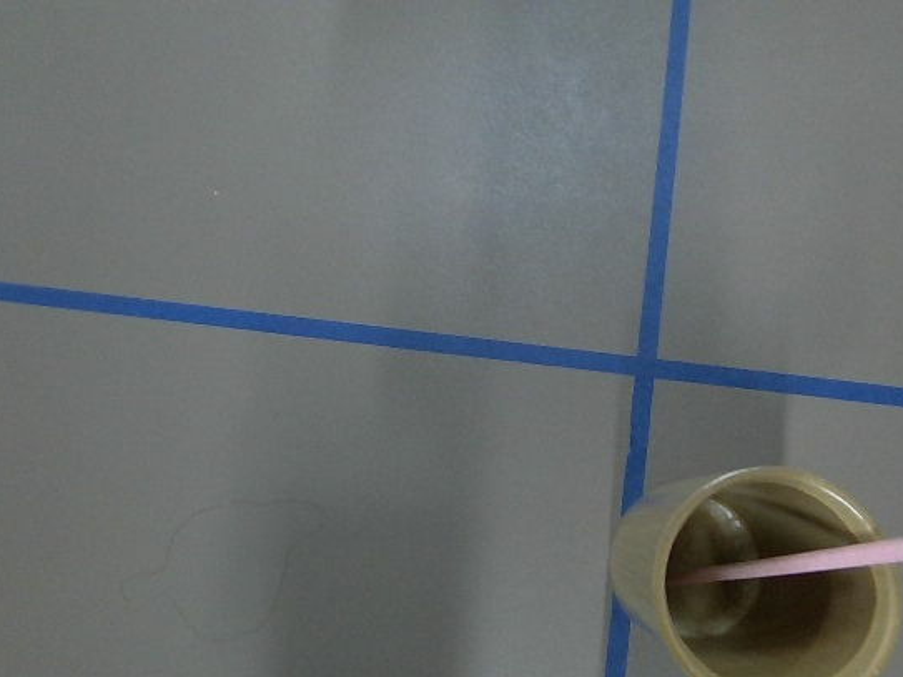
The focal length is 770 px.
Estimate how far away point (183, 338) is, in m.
0.40
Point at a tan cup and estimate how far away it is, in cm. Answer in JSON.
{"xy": [785, 647], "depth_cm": 30.6}
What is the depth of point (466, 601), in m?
0.38
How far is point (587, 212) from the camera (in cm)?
40.6
